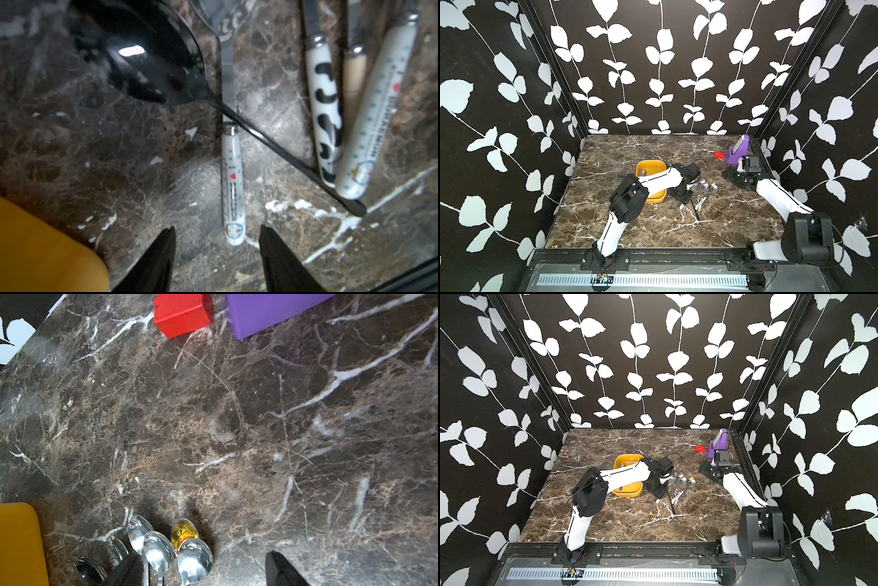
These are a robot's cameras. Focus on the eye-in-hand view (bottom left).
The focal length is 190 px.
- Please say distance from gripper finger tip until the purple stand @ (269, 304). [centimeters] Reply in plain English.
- The distance from the fingertips to the purple stand @ (269, 304) is 18.8 centimeters.
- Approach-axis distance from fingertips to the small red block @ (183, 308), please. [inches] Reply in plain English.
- The fingertips would come level with the small red block @ (183, 308) after a forward move of 6.6 inches.
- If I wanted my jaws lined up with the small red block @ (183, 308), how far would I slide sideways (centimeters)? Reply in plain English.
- The sideways correction needed to align the end effector with the small red block @ (183, 308) is 2.1 centimeters to the left.
